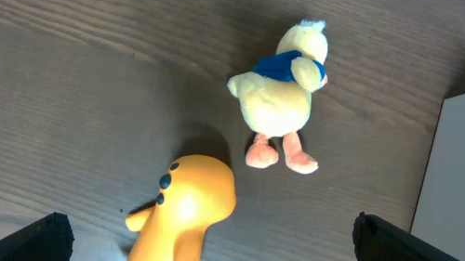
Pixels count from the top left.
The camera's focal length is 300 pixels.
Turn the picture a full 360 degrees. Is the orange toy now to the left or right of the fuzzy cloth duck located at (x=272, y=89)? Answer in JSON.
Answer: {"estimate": "left"}
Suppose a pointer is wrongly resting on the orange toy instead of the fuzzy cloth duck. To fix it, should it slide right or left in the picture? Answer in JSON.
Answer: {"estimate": "right"}
